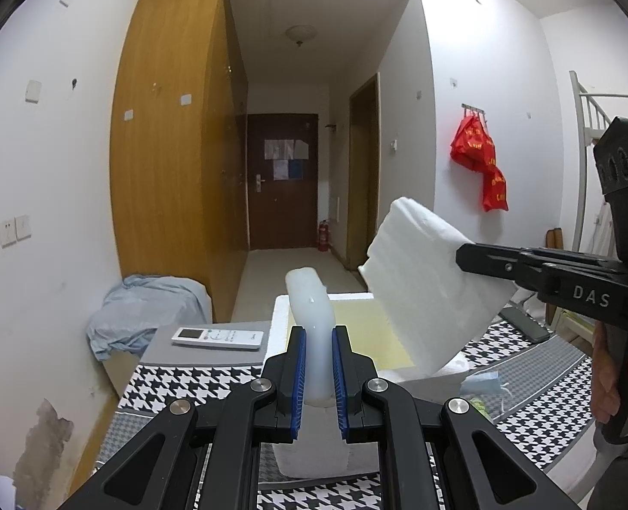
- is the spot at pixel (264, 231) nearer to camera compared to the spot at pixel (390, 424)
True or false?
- false
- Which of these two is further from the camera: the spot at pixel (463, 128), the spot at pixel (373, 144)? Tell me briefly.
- That would be the spot at pixel (373, 144).
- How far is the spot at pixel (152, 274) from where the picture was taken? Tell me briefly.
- That's 4.4 feet.
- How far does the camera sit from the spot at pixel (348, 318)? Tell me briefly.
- I'd say 1.1 feet.
